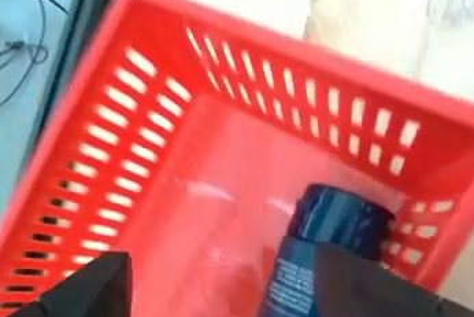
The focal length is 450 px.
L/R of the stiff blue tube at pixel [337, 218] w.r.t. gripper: right
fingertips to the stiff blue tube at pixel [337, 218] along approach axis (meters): 0.023
